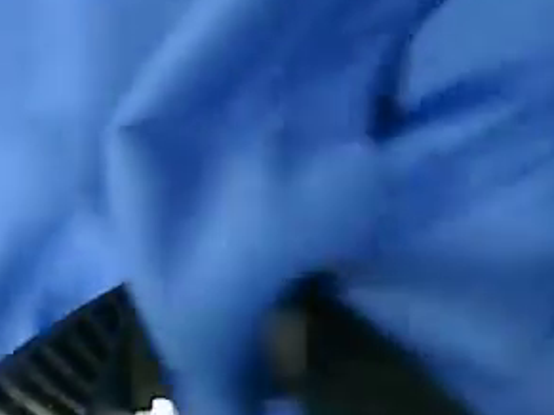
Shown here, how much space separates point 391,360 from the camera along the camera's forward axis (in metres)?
0.111

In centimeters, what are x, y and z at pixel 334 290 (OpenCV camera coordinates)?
(0.8, 1.2, 12.4)

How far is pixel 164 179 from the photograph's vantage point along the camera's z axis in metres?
0.115

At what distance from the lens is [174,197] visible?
0.116 meters

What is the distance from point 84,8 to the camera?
0.359 feet

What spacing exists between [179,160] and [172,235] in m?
0.010

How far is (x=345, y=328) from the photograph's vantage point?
117 millimetres

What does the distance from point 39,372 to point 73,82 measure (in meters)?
0.038

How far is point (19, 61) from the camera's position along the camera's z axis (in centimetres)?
11.2

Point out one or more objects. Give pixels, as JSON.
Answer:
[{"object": "blue shirt", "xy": [246, 42]}]

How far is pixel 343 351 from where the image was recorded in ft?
0.368

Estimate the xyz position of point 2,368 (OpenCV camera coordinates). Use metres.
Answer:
(-0.033, 0.020, 0.105)

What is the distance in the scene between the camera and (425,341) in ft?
0.416

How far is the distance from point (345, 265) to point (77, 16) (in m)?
0.050
